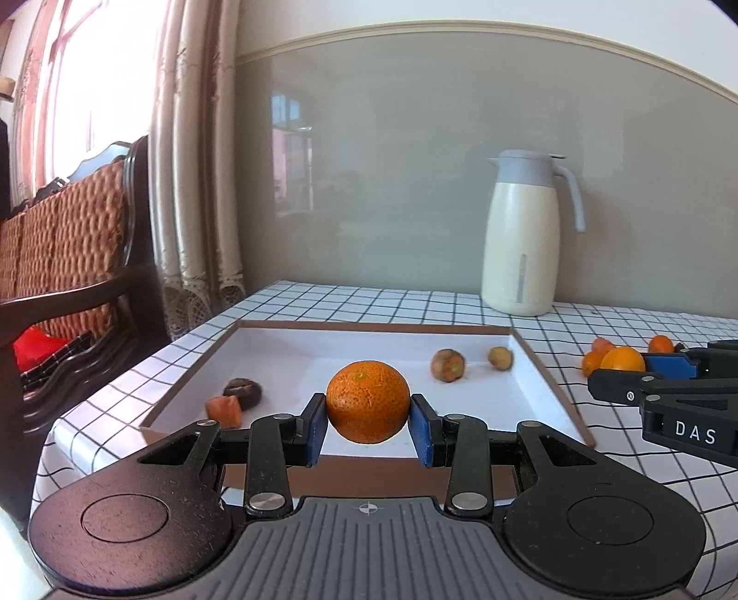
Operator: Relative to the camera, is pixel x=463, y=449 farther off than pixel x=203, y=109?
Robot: No.
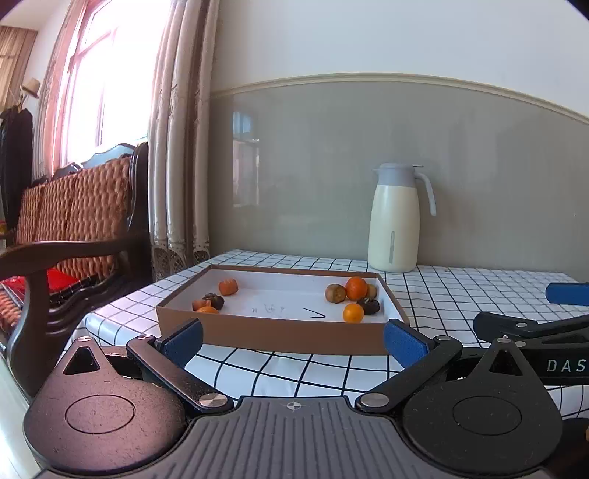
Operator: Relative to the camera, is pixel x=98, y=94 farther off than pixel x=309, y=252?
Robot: Yes.
